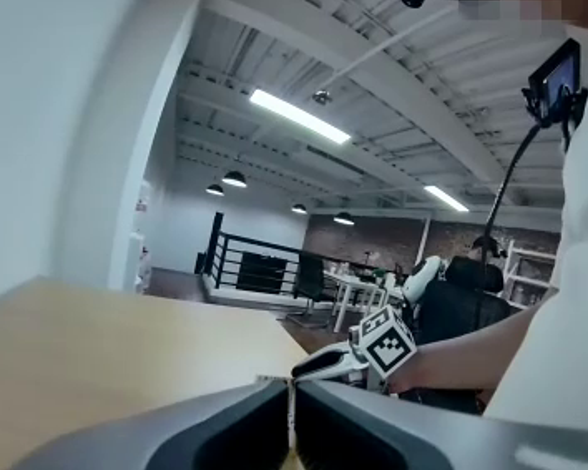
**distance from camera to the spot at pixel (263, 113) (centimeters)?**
355.9

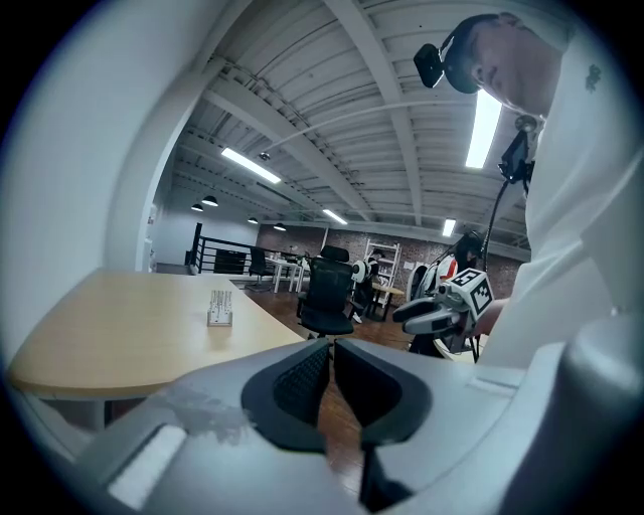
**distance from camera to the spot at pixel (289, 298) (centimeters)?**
345.5

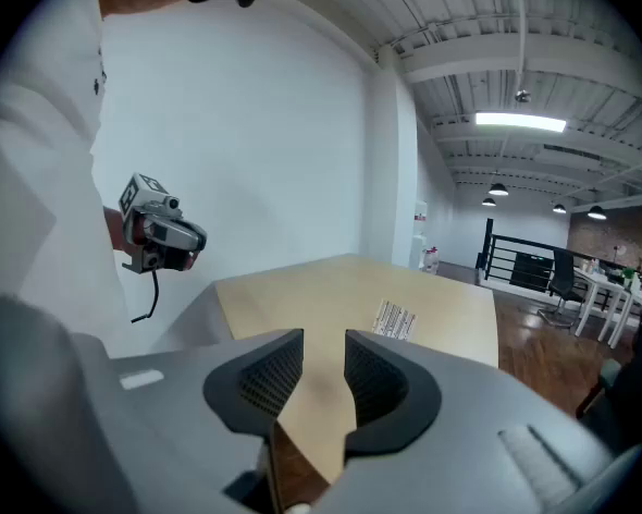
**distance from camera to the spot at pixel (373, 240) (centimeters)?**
151.7

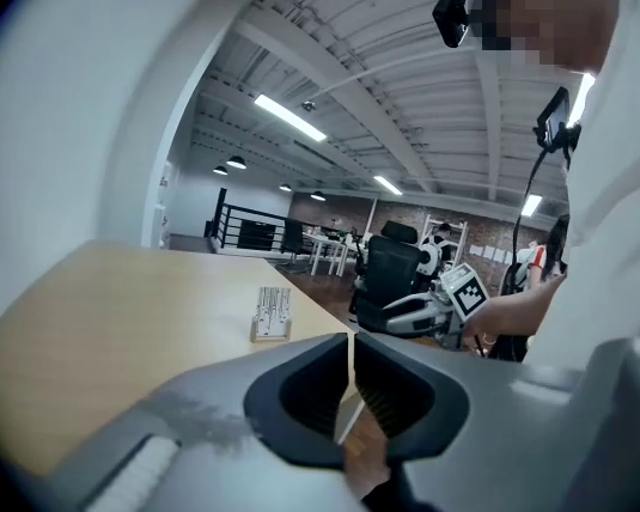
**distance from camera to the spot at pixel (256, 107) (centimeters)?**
275.8

